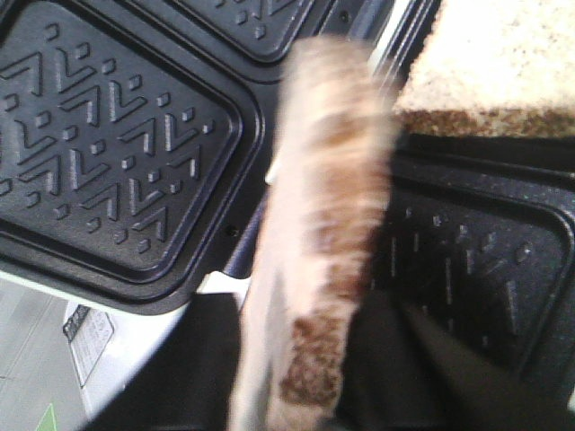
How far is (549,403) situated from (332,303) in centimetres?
4.6

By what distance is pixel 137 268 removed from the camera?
0.225m

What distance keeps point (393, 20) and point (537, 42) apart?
0.287 ft

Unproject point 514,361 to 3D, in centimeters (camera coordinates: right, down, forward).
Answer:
(6.9, 4.7, 13.5)

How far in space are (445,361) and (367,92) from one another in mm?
71

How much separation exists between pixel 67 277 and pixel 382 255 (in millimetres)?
146

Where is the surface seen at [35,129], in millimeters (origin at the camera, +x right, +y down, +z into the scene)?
(-110, -33, 198)

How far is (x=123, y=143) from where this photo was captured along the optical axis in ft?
0.704

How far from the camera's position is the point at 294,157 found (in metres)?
0.127

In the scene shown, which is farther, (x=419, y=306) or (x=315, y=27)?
(x=315, y=27)

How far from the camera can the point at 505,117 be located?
0.558 ft

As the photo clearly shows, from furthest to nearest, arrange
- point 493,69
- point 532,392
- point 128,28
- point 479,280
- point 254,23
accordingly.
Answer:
1. point 254,23
2. point 128,28
3. point 493,69
4. point 479,280
5. point 532,392

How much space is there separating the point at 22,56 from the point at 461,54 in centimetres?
19.1

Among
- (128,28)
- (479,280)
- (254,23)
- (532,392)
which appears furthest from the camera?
(254,23)

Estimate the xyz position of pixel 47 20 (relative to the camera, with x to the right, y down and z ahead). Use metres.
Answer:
(-0.102, -0.080, 0.192)

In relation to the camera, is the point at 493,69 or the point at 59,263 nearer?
the point at 493,69

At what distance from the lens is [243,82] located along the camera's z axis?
234mm

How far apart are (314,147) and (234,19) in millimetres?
142

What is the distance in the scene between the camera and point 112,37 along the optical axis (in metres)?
0.205

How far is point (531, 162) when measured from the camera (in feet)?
0.511

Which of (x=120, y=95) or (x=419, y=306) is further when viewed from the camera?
(x=120, y=95)

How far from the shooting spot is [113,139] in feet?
0.697

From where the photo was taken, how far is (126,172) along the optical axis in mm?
217
